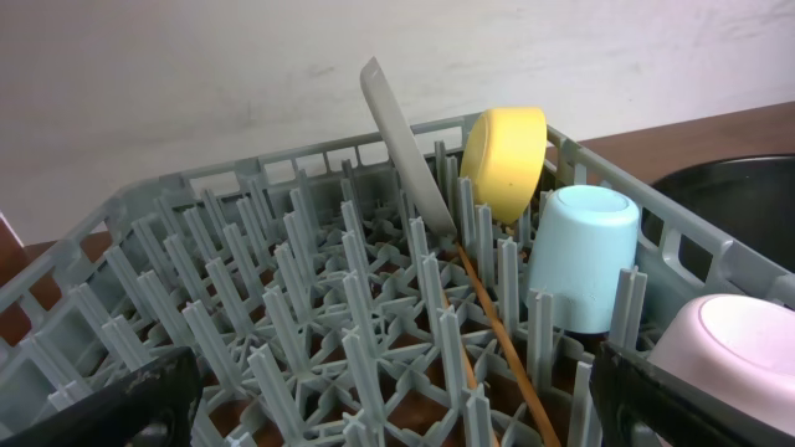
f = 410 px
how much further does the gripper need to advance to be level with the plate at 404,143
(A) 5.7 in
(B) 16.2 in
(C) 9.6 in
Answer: C
